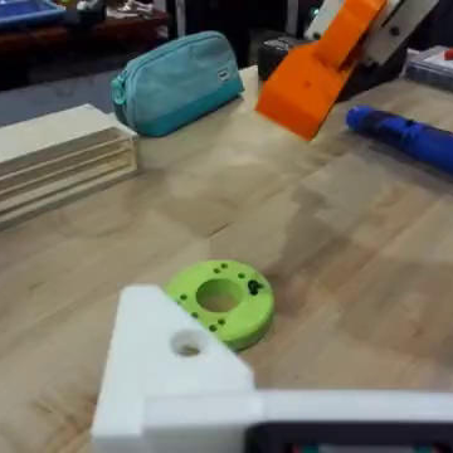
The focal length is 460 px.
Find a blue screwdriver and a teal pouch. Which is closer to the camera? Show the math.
Blue screwdriver: pixel (452, 151), depth: about 54.9 cm
Teal pouch: pixel (178, 82), depth: about 63.1 cm
Comparison: 54.9 < 63.1
Closer: blue screwdriver
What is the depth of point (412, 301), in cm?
39.9
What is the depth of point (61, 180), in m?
0.500
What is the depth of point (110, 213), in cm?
48.4
